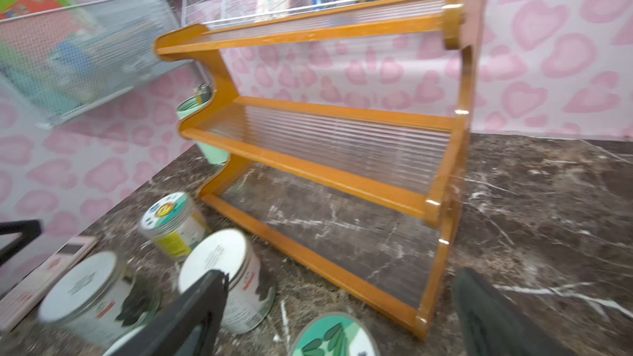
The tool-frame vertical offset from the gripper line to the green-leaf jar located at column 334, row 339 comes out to 152 millimetres down.
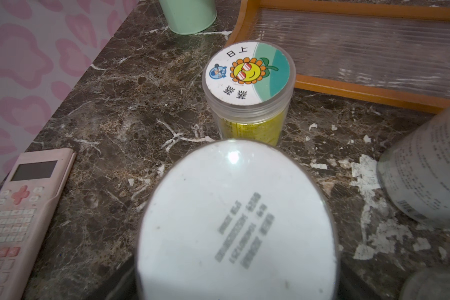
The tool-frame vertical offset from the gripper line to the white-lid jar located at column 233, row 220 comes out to 34 millimetres up.
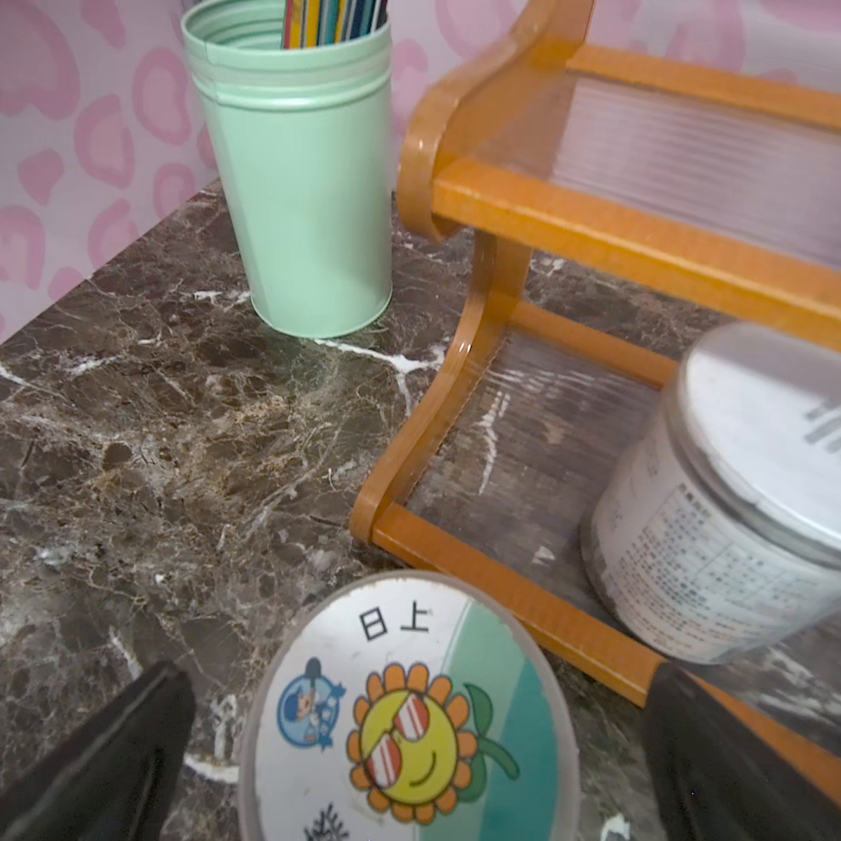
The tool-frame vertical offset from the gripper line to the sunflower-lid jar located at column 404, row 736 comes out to 30 millimetres down.
